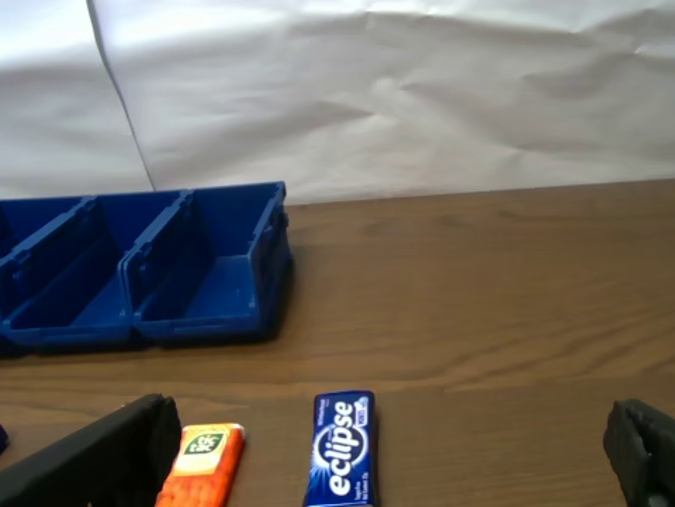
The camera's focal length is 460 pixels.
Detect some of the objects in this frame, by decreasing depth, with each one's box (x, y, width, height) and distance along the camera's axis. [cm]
- blue plastic bin: [122, 183, 170, 161], 49.3 cm
- blue eclipse gum pack: [304, 390, 74, 117], 25.9 cm
- orange tic tac box: [156, 424, 89, 83], 25.8 cm

